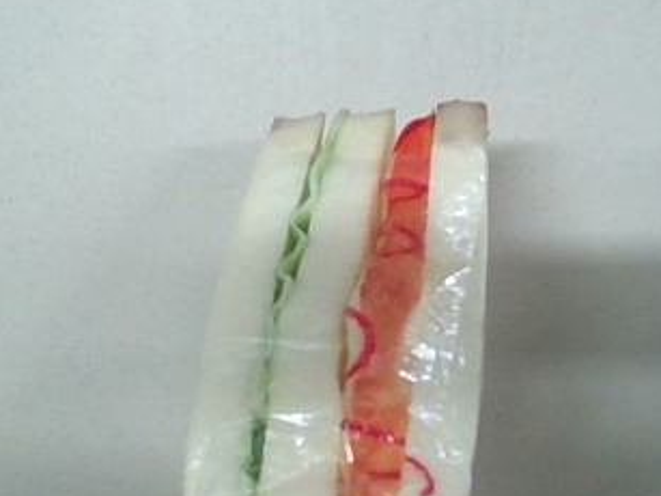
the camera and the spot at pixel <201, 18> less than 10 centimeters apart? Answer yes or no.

no

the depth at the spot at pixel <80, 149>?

I'd estimate 23.8 centimeters.

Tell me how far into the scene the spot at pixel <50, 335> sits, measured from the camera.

Around 24.7 centimeters.

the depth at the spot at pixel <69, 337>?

About 24.6 centimeters from the camera.

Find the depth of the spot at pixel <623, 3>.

Looks like 21.8 centimeters.

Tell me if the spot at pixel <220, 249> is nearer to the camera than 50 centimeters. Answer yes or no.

yes

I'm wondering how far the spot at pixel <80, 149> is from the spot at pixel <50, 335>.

Estimated: 5.4 centimeters.

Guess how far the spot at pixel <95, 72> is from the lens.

Around 23.4 centimeters.

